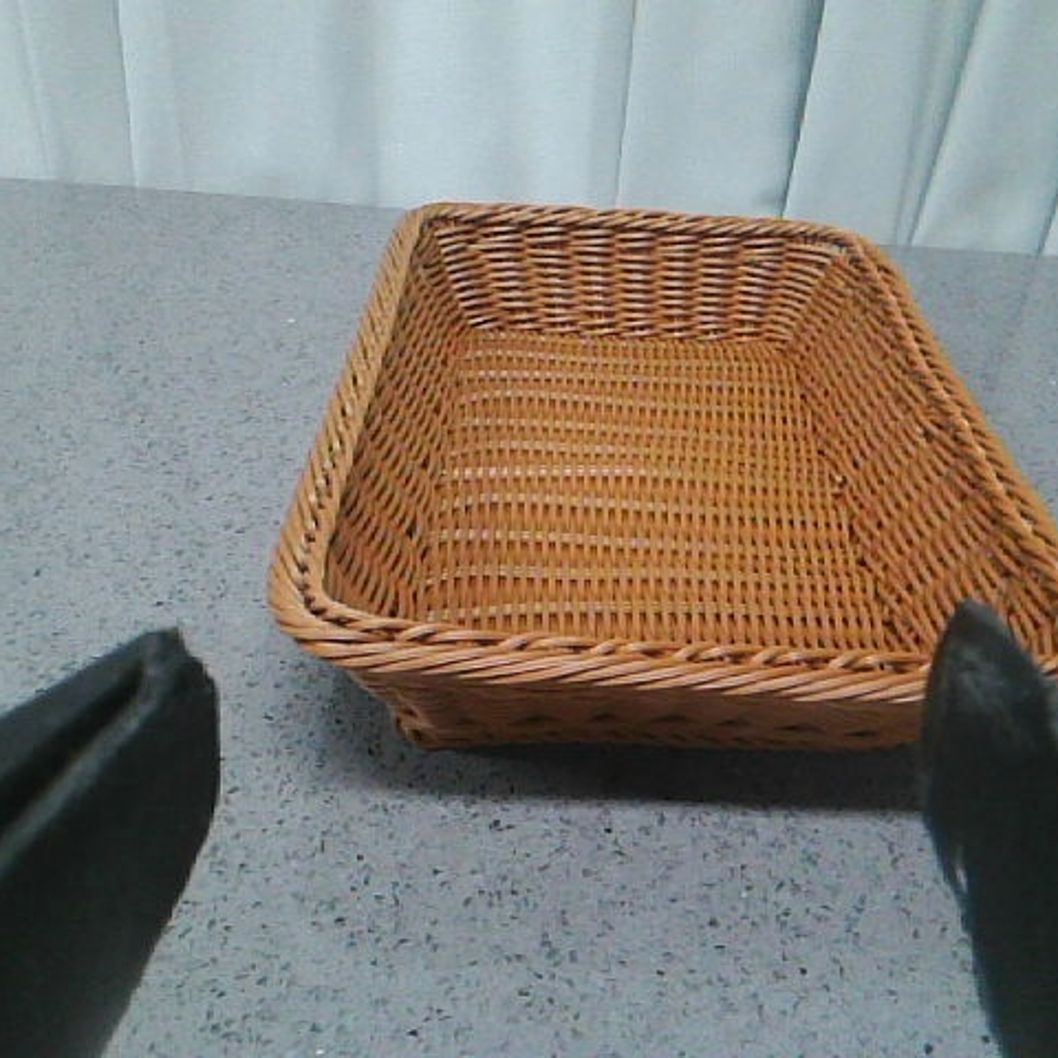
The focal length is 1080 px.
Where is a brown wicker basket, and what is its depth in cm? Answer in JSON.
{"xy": [657, 474], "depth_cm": 46.0}
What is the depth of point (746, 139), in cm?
71.6
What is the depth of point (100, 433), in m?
0.466
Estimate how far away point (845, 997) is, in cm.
28.0
